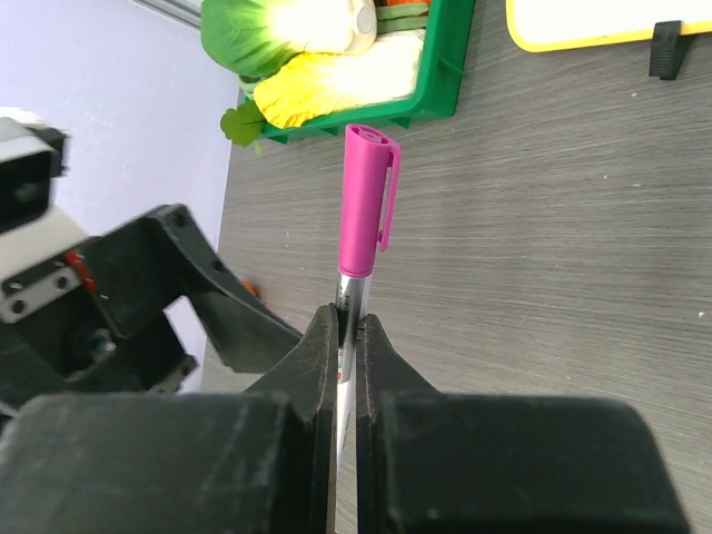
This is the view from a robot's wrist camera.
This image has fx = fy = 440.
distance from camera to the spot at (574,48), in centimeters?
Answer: 33.1 cm
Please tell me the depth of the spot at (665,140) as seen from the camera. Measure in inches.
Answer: 11.0 in
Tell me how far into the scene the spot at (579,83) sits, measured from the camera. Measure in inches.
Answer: 12.8 in
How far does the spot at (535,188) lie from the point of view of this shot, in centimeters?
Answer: 34.5 cm
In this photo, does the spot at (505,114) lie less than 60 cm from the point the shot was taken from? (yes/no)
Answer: Yes
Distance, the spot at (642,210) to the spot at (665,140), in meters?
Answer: 0.047 m
